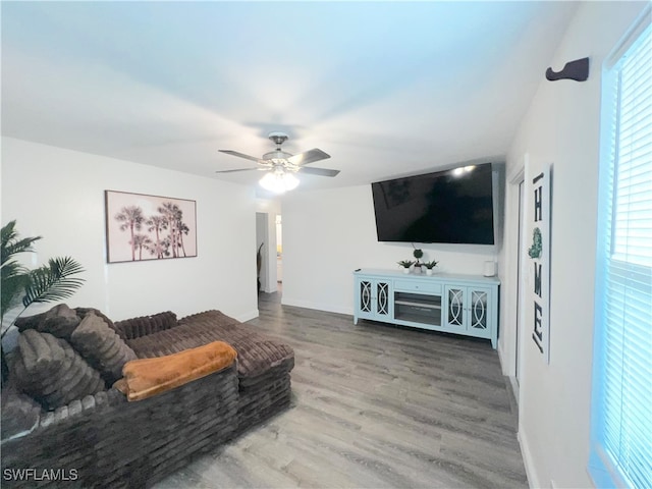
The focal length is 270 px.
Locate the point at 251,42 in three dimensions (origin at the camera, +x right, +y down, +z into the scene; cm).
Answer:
(-33, -88, 119)

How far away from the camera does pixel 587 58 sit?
2.97 ft

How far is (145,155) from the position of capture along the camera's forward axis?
9.46 feet

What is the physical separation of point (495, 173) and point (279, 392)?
364 cm

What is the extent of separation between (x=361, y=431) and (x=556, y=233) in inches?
73.5

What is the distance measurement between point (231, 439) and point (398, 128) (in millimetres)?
2671

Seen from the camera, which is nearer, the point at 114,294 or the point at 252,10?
the point at 252,10

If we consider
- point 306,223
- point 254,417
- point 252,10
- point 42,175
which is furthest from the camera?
point 306,223

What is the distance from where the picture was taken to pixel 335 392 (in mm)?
2586

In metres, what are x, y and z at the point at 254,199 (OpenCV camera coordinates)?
(-1.23, -0.78, 4.69)

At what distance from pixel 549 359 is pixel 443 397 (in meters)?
1.43

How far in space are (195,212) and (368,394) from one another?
3153 millimetres

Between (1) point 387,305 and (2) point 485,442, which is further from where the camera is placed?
(1) point 387,305

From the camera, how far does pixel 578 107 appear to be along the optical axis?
3.29 feet

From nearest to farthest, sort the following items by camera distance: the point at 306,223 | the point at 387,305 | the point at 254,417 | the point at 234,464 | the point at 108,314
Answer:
1. the point at 234,464
2. the point at 254,417
3. the point at 108,314
4. the point at 387,305
5. the point at 306,223

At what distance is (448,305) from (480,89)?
2850 mm

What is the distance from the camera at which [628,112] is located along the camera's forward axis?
0.72 m

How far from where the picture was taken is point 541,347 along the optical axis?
4.76 feet

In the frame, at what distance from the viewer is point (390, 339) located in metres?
3.82

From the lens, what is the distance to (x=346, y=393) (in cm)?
257

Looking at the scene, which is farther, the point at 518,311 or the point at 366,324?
the point at 366,324

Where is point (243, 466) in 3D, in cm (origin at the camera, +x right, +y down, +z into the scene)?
(-53, 144, 178)

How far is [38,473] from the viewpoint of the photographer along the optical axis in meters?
1.30
